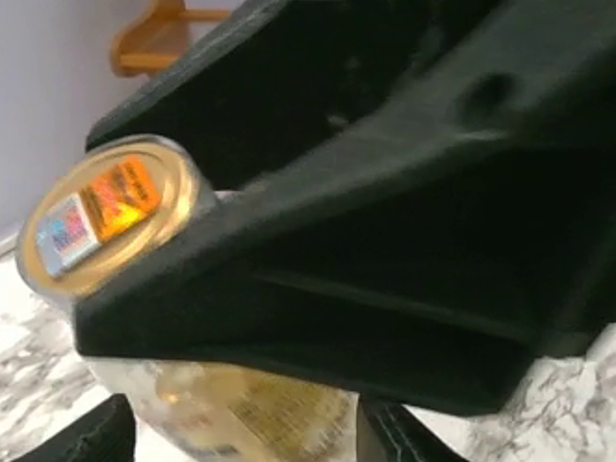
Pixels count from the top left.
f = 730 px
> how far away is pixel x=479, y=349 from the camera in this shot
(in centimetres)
13.2
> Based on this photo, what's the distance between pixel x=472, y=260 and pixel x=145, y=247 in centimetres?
5.6
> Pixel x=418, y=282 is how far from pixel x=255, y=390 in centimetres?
5.1
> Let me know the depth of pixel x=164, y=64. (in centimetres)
70.3
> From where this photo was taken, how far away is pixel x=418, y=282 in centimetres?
11.9
